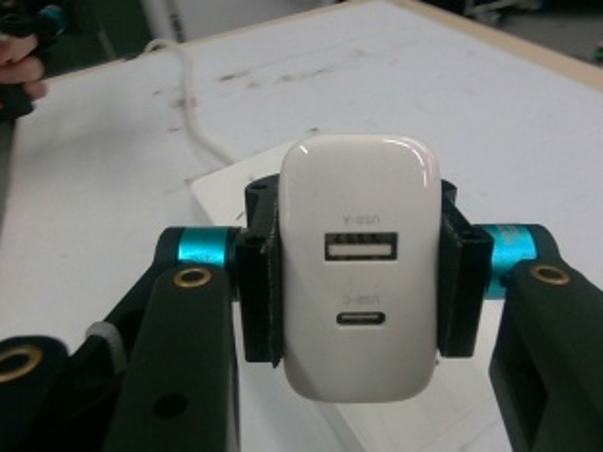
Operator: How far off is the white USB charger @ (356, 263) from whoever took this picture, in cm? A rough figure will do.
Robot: 9 cm
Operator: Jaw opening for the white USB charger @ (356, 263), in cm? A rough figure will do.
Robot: 3 cm
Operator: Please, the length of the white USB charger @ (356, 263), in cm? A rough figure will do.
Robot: 6 cm
